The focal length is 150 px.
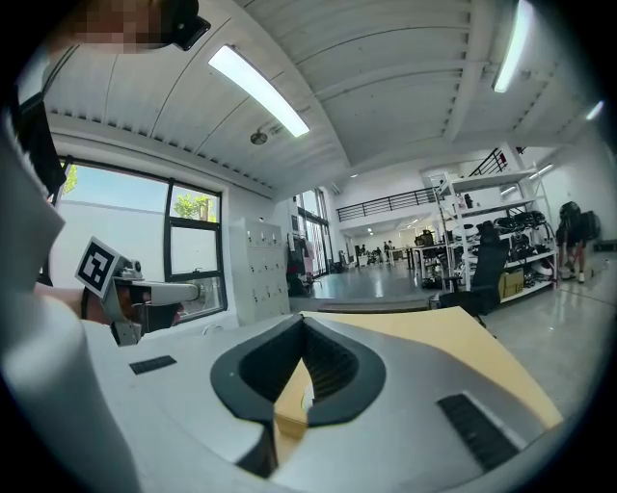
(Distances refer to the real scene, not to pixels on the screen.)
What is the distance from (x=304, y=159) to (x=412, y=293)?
288.8 cm

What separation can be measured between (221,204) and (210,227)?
0.487 m

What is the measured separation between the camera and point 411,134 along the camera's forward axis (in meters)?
1.666

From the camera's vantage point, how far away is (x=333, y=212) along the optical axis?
4.874 meters

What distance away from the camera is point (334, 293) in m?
2.918

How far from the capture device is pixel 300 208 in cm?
431.8

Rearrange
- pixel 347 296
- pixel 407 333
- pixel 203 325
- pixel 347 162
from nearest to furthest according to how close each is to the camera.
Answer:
pixel 407 333 → pixel 203 325 → pixel 347 162 → pixel 347 296

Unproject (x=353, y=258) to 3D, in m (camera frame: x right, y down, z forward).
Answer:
(1.657, 0.431, 4.994)

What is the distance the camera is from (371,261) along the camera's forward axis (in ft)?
15.774

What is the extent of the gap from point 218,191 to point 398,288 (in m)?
3.831

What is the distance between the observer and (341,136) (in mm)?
1805

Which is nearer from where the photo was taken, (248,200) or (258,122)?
(258,122)

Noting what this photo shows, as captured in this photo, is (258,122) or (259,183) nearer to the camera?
(258,122)

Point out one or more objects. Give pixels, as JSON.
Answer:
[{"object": "box", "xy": [289, 403]}]

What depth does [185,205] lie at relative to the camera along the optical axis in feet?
6.104

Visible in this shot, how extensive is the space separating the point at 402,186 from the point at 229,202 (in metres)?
4.770

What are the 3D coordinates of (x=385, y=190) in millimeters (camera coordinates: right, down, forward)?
(2514, -1800, 4155)

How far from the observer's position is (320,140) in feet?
6.098
